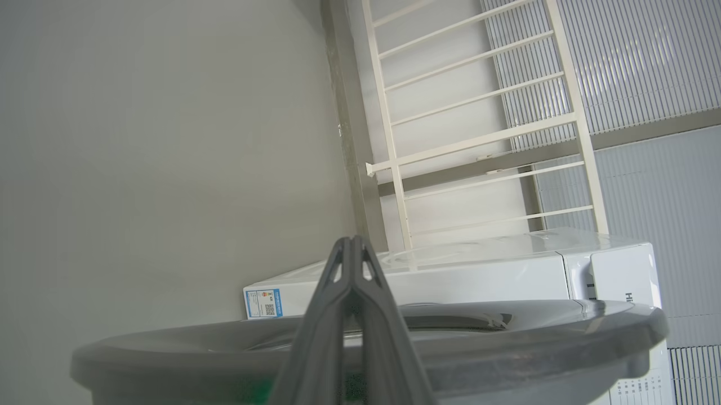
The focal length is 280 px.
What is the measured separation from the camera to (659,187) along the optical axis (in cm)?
103.3

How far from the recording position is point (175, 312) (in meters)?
0.52

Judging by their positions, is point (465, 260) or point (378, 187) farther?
point (378, 187)

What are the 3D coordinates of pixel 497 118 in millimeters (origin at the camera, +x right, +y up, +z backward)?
(589, 338, -1175)

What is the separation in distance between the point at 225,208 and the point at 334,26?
3.511 feet

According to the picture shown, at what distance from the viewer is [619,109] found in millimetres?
1066

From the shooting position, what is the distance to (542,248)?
52.5 cm

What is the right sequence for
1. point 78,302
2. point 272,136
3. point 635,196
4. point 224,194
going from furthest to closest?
point 635,196, point 272,136, point 224,194, point 78,302

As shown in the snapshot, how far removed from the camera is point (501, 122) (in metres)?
1.17

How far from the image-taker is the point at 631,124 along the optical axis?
1053mm

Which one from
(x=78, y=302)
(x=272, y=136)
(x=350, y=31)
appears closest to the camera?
(x=78, y=302)

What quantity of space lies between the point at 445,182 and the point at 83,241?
1194 millimetres

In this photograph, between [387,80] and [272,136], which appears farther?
[387,80]

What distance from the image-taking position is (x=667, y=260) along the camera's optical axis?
40.38 inches

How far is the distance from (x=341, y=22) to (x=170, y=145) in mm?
1123

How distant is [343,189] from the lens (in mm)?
1285

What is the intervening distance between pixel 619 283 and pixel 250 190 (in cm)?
79.5

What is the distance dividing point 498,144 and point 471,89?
26.8 centimetres

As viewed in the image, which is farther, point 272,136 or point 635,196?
point 635,196

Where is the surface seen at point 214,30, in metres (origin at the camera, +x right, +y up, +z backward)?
(-0.391, 0.450, -0.724)

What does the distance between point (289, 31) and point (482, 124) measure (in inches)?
34.81

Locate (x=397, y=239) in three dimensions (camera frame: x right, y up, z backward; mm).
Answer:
(182, -208, -1332)

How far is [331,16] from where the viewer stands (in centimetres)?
130.2
